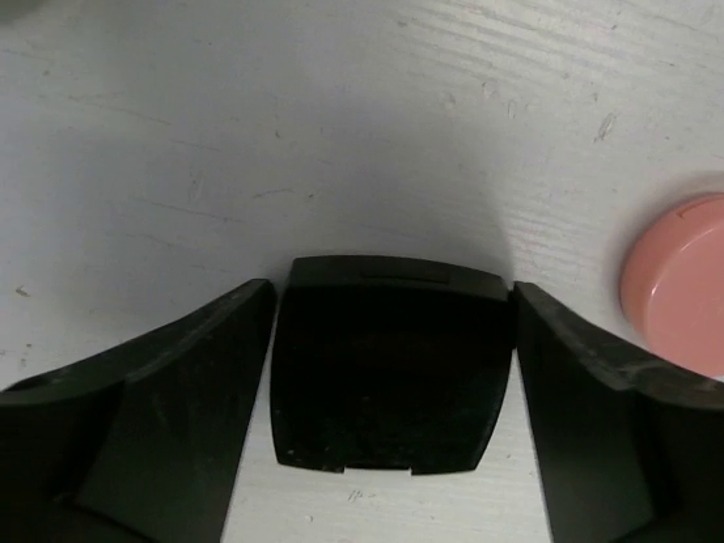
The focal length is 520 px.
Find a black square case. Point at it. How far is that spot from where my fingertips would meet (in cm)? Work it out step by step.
Where the fingertips would meet: pixel (390, 291), depth ≈ 14.9 cm
Black square case: pixel (390, 373), depth ≈ 13.6 cm
Ahead = object depth - fingertip depth = 13.6 - 14.9 = -1.3 cm
Right of the fingertips ≈ 0.1 cm
Down from the fingertips ≈ 2.0 cm
Total distance = √(ahead² + right² + down²) = √((-1.3)² + 0.1² + 2.0²) = 2.4 cm
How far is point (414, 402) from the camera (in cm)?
13.8
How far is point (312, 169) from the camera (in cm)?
13.9
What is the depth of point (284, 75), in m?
0.129
